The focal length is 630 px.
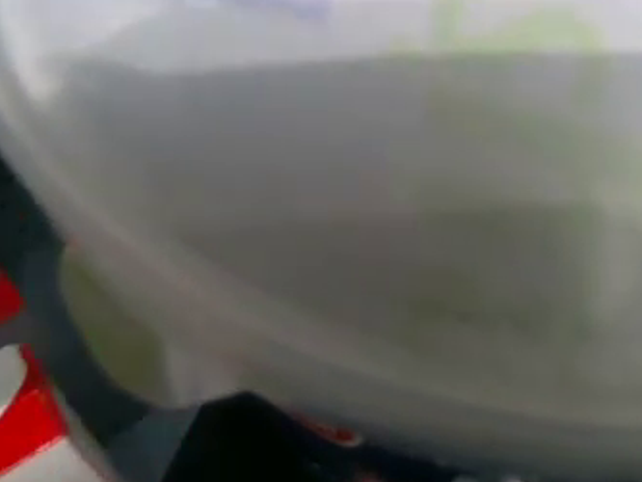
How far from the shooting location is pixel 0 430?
206 millimetres

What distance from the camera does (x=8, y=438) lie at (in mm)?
205

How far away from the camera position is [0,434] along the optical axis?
0.673 ft

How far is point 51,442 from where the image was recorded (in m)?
0.206

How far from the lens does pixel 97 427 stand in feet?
1.181

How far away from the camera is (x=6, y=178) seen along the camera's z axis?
0.416 meters

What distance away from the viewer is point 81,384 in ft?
1.257
